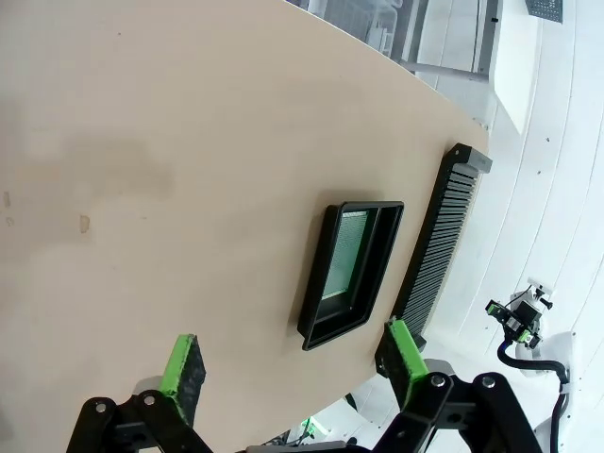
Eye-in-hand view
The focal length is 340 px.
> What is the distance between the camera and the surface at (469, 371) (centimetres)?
The surface at (469, 371) is at a depth of 160.3 cm.
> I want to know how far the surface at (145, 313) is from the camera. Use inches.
The surface at (145, 313) appears at a camera distance of 9.8 in.
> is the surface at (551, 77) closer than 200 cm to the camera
Yes
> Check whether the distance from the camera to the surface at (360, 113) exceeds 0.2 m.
Yes
